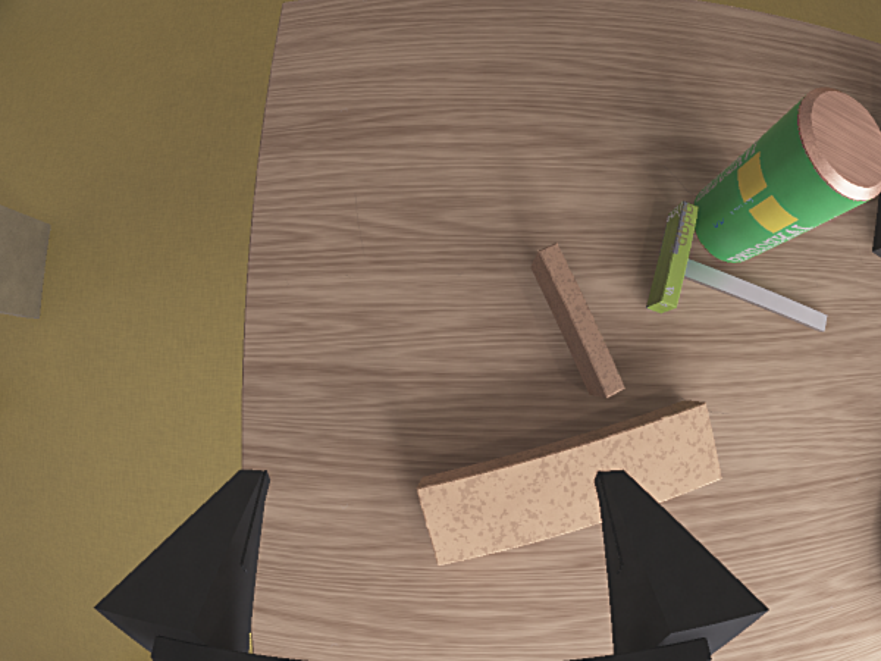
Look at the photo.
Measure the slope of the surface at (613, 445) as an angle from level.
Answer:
0°
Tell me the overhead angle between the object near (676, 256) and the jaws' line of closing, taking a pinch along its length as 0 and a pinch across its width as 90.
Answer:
71°
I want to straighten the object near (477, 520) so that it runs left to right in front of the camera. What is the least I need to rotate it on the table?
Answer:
15°
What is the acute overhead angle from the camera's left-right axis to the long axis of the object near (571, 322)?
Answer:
66°
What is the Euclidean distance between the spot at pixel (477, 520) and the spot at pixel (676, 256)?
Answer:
7 inches
